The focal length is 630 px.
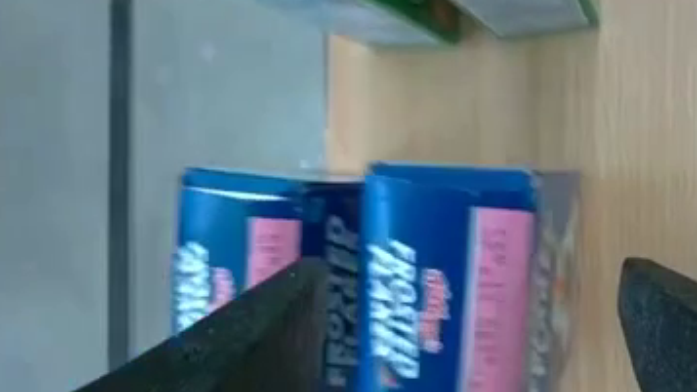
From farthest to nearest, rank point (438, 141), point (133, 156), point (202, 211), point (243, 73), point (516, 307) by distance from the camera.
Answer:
point (133, 156), point (243, 73), point (438, 141), point (202, 211), point (516, 307)

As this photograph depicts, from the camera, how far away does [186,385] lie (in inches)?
2.60

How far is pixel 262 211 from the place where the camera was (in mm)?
168

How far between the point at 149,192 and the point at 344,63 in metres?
1.466

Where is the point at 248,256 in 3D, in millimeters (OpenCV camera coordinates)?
(-25, 16, 169)

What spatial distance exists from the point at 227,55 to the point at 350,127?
1.312m

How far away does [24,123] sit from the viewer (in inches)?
73.46

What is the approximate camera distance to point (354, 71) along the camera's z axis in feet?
0.955

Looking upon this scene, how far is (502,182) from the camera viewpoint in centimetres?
14.4

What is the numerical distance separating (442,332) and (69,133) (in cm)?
182.6

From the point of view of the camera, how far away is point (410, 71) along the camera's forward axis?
10.97 inches

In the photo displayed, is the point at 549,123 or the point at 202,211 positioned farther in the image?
the point at 549,123

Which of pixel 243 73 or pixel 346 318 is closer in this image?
pixel 346 318

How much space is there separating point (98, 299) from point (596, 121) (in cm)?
173.0

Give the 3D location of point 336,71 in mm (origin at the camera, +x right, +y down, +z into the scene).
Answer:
(-5, -58, 295)

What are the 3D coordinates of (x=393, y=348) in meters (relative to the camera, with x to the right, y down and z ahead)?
(0.011, 0.036, 0.152)

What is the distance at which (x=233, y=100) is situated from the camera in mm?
1537

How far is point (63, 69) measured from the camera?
178.7cm

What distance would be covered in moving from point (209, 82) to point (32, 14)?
0.647 metres

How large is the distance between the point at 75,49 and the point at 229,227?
1784mm

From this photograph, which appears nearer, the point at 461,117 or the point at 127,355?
the point at 461,117

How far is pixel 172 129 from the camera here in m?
1.625

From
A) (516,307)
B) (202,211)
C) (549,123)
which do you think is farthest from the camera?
(549,123)
